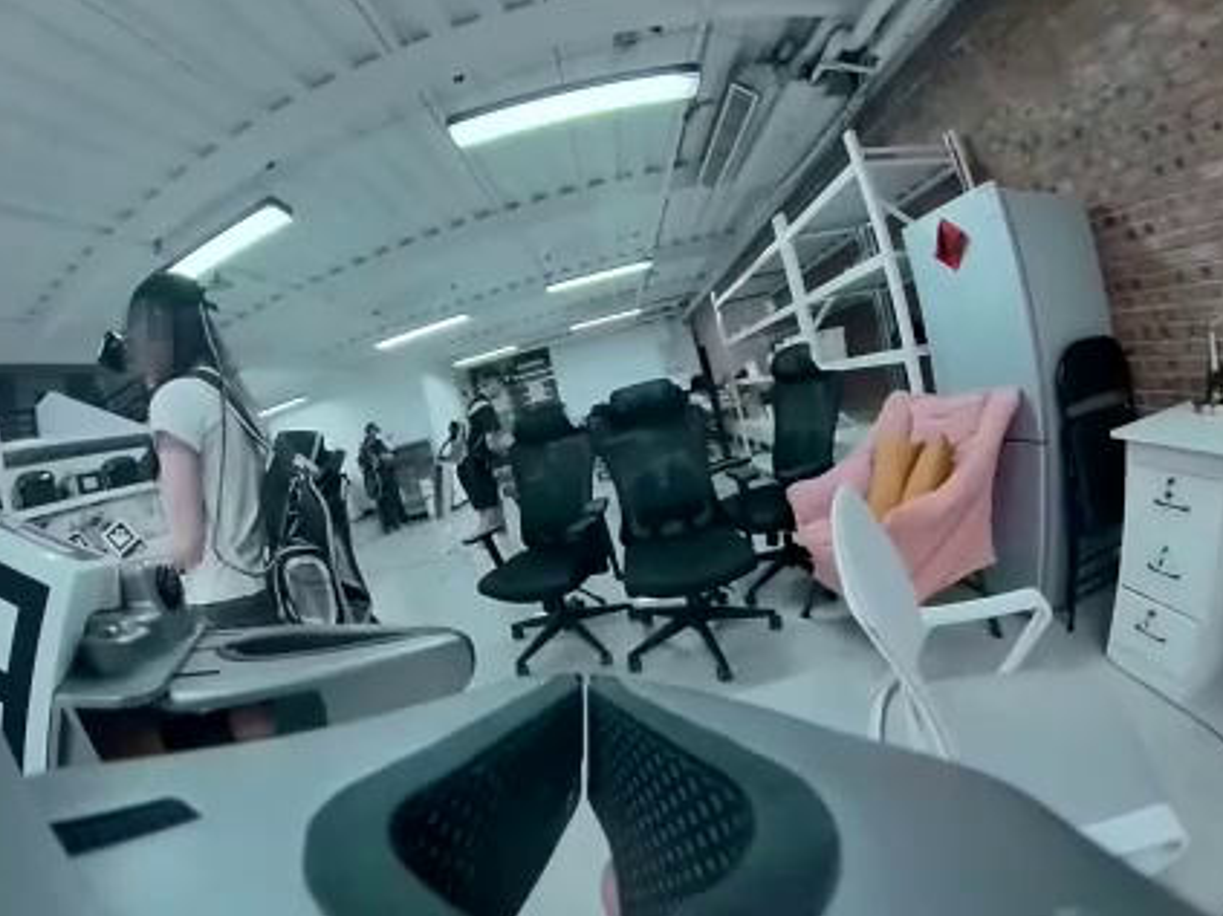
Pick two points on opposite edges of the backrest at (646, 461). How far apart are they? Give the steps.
Real span: about 44.3 cm
Opposite edges: (607, 469), (703, 450)
Apparent span = sqrt((703 - 607)^2 + (469 - 450)^2) = 98 px
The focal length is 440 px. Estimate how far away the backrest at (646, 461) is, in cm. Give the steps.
Depth = focal length * real span / apparent span = 440 * 44.3 / 98 = 198.9 cm
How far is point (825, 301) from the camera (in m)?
2.460
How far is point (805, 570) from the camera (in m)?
2.109
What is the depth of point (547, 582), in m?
1.726
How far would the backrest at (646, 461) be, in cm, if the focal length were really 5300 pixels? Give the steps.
Depth = focal length * real span / apparent span = 5300 * 44.3 / 98 = 2395.8 cm
